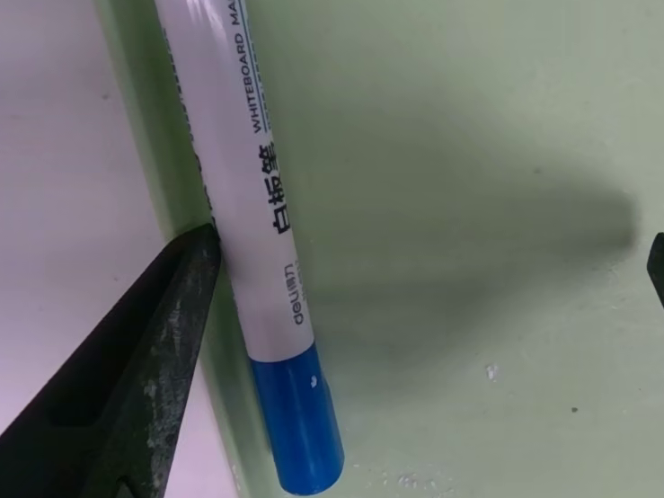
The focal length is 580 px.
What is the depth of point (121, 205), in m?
0.134
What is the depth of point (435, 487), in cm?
16.0
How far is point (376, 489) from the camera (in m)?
0.160
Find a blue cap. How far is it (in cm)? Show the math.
Position in the image: (295, 399)
Endpoints: (267, 431), (334, 414)
Size in pixels = √((334 - 267)² + (431 - 414)²) = 69 px
Real size ≈ 1.6 cm
Depth = focal length · real size / size in pixels = 580 · 1.6 / 69 = 13.4 cm
